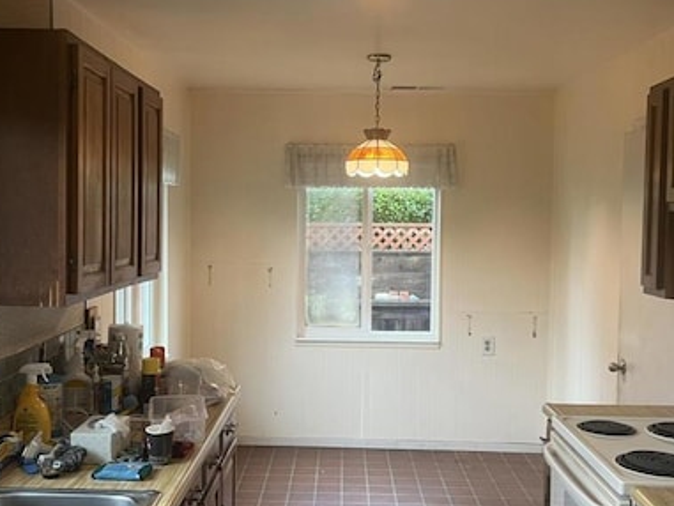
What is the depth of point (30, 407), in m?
2.520
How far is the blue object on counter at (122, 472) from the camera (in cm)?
224.4
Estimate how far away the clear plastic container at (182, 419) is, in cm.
269.1
